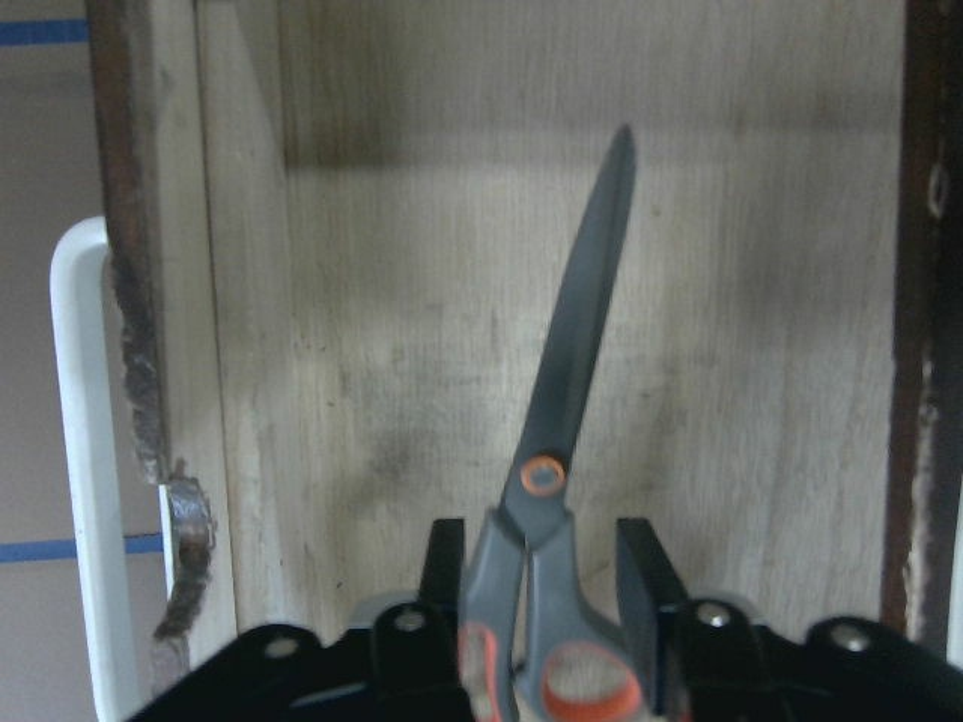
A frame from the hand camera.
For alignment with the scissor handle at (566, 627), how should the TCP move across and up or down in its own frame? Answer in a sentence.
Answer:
The alignment correction needed for the scissor handle at (566, 627) in the end effector's frame is 0.4 inches to the right and 0.8 inches down.
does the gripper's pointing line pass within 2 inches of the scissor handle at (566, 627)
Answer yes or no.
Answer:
Yes
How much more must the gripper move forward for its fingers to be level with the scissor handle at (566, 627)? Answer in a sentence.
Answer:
Projected onto the approach axis, the distance from the fingertips to the scissor handle at (566, 627) comes to 1.3 inches.
